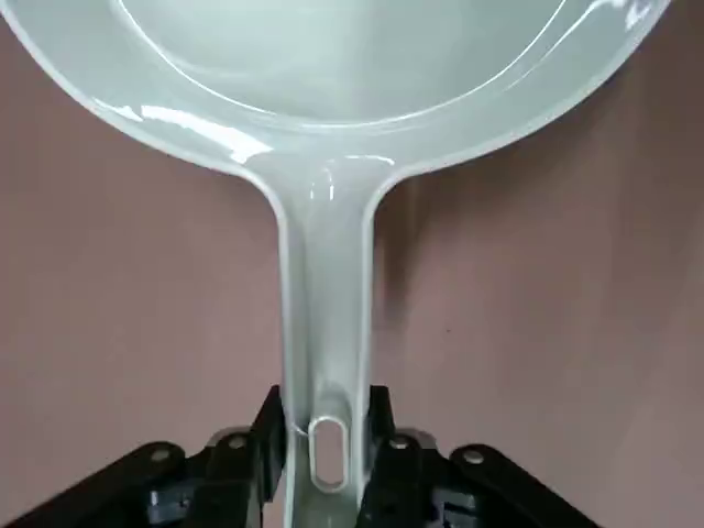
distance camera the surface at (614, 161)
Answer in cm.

18.9 cm.

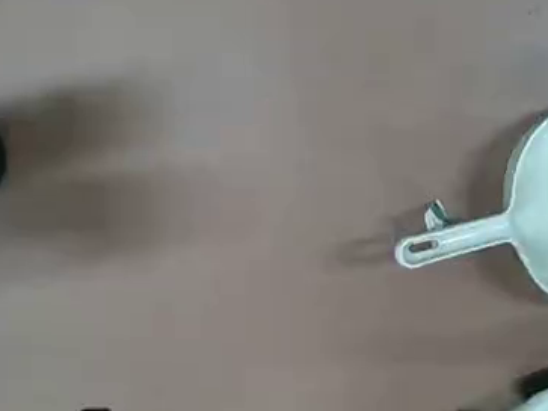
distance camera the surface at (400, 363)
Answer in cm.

67.3 cm.

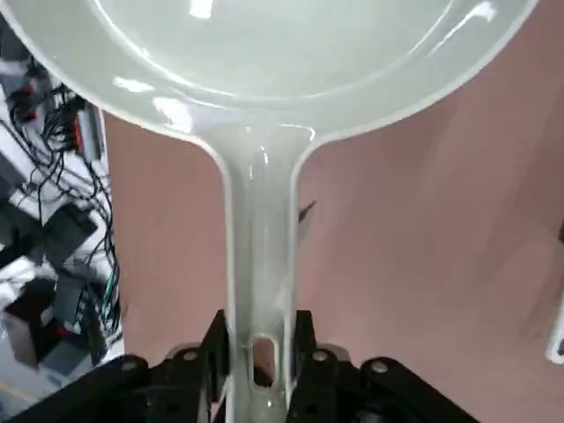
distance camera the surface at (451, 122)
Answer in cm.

41.6 cm.

